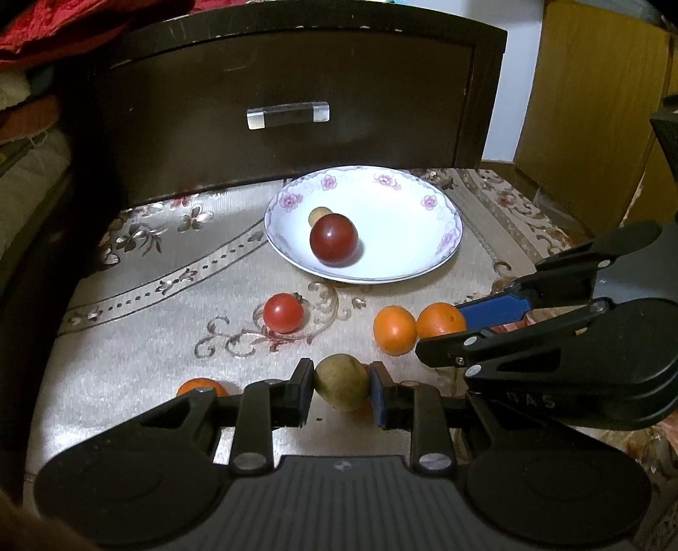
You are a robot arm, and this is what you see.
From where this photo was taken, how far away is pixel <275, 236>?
25.8 cm
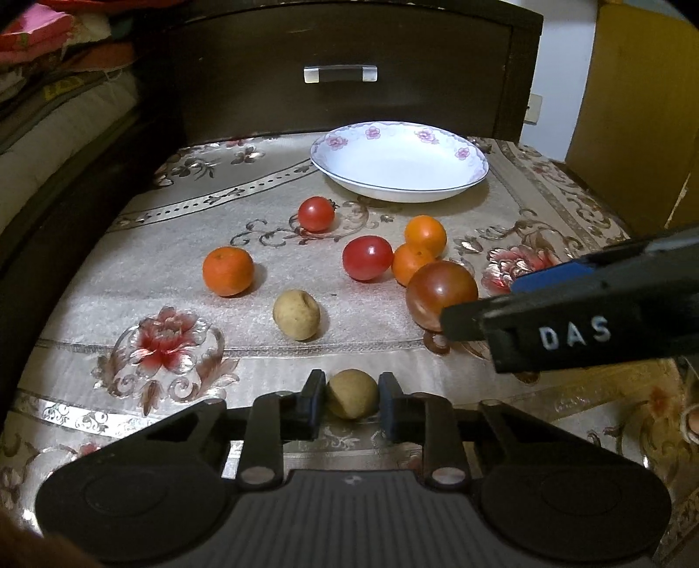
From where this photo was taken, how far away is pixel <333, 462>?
14.0 cm
